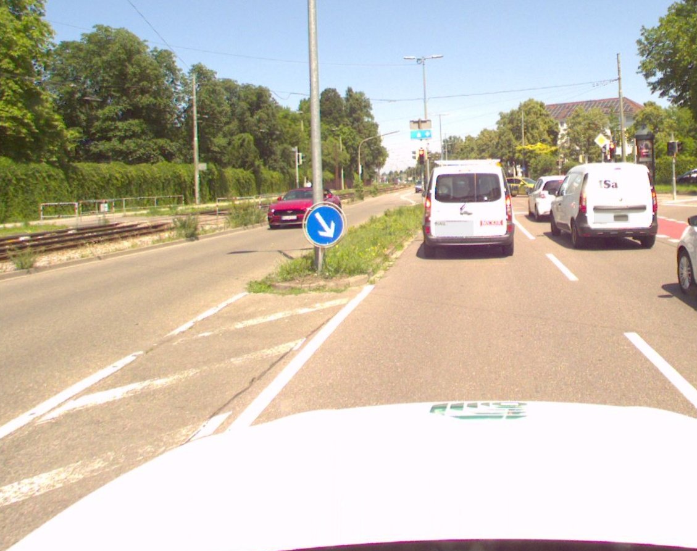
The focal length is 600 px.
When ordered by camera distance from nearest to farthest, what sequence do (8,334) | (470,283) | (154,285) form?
(8,334), (470,283), (154,285)

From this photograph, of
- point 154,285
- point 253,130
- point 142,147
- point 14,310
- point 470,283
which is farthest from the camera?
point 253,130

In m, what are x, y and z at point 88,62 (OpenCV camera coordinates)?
(-20.68, -17.40, 52.17)

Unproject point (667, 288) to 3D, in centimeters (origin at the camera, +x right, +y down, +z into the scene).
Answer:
(421, 23, 737)

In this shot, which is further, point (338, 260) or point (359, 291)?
point (338, 260)

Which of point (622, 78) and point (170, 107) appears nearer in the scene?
point (622, 78)

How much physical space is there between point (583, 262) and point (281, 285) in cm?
499

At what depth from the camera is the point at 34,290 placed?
10.9 metres

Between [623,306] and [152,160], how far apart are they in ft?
158

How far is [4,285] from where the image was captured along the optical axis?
38.5ft

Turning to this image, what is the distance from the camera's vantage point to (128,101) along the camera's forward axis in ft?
166

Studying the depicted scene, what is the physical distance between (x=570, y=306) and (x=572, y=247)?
5851 mm

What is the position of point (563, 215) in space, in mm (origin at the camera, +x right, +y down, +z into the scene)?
(4975, -1304, 13123)

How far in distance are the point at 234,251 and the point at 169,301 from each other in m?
6.20

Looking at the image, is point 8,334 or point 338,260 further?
point 338,260

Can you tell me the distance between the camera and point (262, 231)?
20854 mm

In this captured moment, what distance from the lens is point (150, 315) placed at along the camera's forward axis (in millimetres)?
7804

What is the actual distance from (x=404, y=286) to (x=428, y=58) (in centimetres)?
2833

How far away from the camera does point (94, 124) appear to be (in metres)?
55.9

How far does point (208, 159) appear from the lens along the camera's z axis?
60654 millimetres

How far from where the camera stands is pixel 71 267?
45.3ft

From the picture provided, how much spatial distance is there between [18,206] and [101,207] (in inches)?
135

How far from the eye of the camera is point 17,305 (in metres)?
9.42
